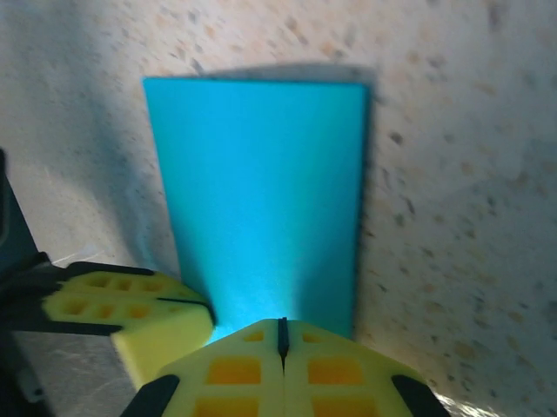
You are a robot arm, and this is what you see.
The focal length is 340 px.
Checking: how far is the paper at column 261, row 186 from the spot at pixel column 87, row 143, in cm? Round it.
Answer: 15 centimetres.
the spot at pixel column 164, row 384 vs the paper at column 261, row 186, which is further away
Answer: The paper at column 261, row 186.
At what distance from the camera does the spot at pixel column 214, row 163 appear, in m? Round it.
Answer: 0.11 metres.
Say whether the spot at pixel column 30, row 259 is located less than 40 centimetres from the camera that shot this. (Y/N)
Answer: Y.
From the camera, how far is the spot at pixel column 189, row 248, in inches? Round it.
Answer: 6 inches.
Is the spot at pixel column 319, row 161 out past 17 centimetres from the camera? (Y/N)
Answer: N.
